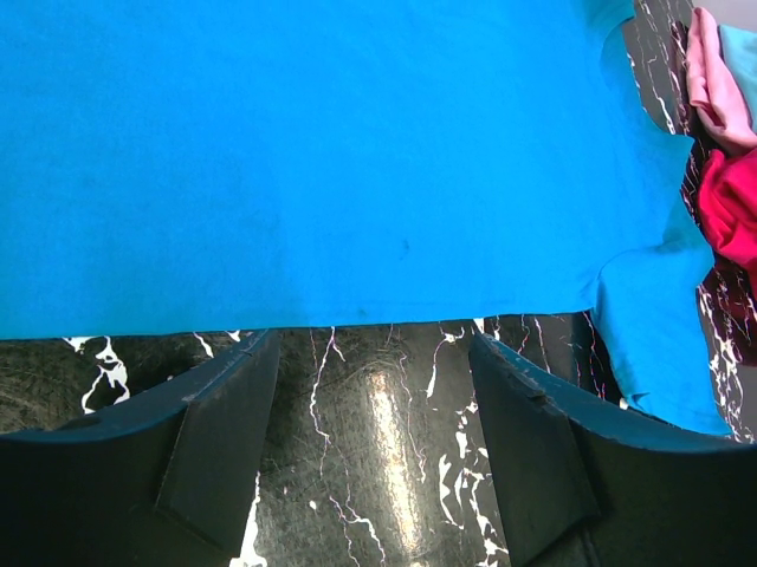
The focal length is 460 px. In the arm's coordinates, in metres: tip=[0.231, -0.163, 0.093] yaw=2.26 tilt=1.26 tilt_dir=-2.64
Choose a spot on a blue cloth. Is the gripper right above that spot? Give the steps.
Blue cloth: at (245, 164)
Going straight down, the gripper lands at: (284, 379)
Gap right in the picture: about -0.031 m
Gap up in the picture: about 0.105 m
Picture right, in the arm's axes = (cos(yaw), sin(yaw)) = (cos(2.26), sin(2.26)) = (-0.636, 0.772)
Picture up, in the arm's axes = (-sin(yaw), cos(yaw)) = (-0.772, -0.636)
Move = gap right * picture right + gap up * picture up = -0.031 * (-0.636, 0.772) + 0.105 * (-0.772, -0.636) = (-0.061, -0.091) m
New position = tip + move = (0.231, -0.163) + (-0.061, -0.091) = (0.170, -0.254) m
Length of the move = sqrt((-0.061)^2 + (-0.091)^2) = 0.110 m
Lined up (within 0.02 m)? 0.110 >= 0.02, so no
